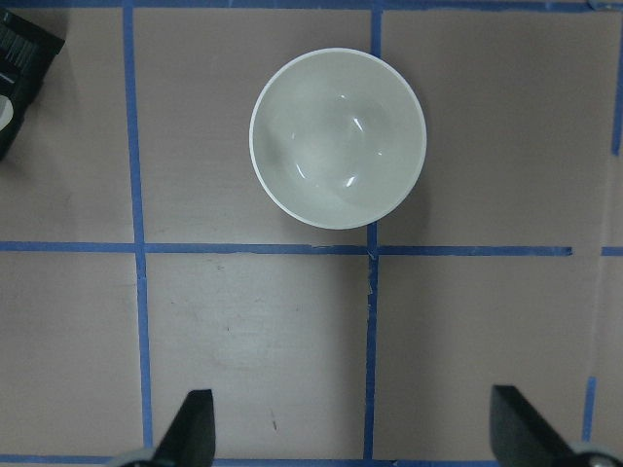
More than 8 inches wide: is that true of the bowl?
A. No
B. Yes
A
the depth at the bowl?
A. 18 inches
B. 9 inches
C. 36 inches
A
